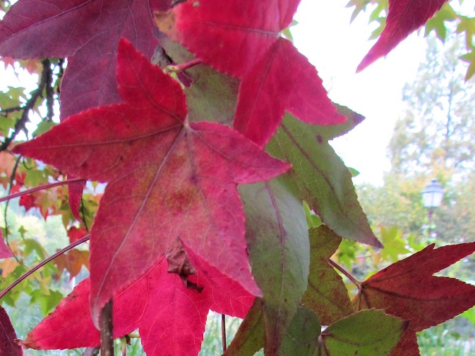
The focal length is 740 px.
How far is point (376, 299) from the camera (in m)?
0.48
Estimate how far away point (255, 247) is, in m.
0.35
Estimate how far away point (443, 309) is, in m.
0.46
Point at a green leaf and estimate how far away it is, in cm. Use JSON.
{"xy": [323, 173], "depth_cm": 40.5}
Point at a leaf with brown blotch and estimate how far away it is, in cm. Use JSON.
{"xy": [156, 180], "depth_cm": 34.5}
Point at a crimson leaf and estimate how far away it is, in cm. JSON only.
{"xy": [84, 1], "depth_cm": 44.6}
